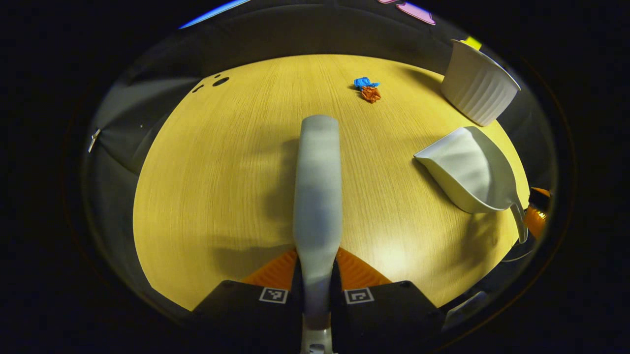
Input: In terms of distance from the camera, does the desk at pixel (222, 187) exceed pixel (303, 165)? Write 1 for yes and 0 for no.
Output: 1
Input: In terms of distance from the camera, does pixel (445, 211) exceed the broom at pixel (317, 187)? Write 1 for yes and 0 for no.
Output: 1
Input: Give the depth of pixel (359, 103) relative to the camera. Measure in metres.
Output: About 0.214 m.
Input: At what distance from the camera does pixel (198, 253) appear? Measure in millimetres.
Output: It's roughly 126 mm from the lens.
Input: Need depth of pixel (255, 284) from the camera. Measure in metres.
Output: The depth is 0.073 m.
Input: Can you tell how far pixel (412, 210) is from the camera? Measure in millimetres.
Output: Depth: 145 mm.
